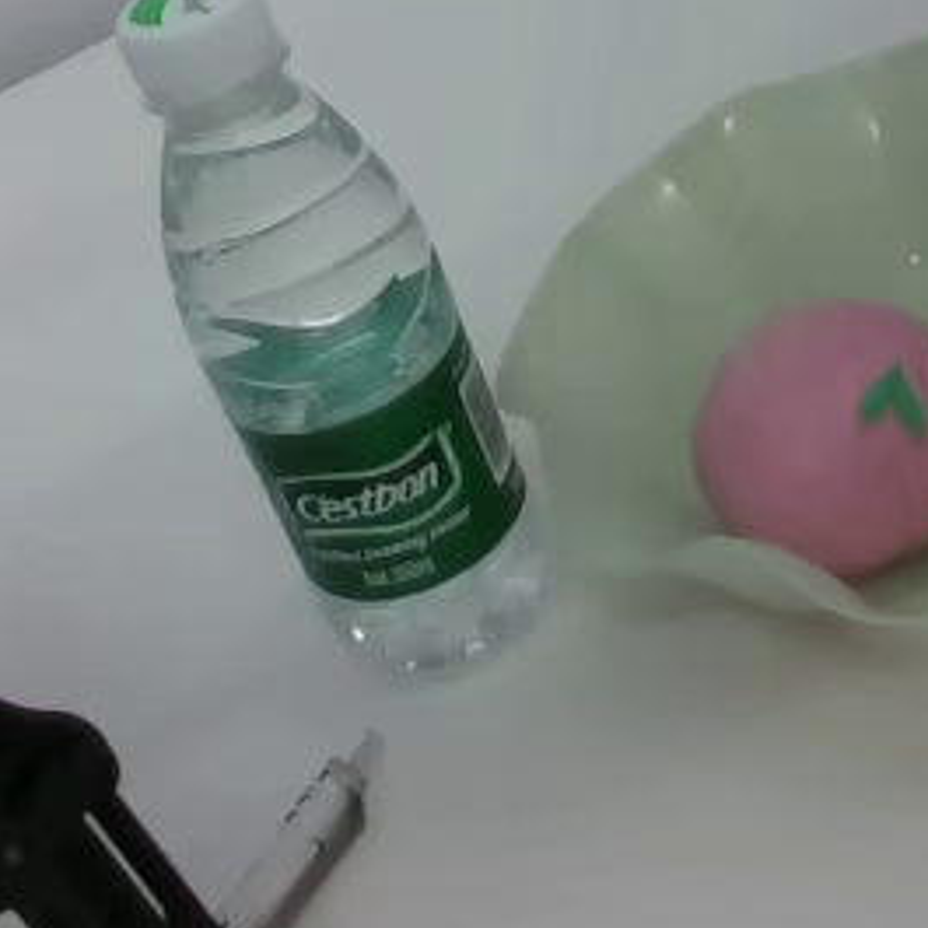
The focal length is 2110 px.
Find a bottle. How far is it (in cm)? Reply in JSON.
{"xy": [330, 351], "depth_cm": 46.5}
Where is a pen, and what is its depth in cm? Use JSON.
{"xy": [299, 852], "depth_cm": 47.2}
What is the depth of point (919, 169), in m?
0.572
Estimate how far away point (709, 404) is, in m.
0.492
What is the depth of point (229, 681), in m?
0.539
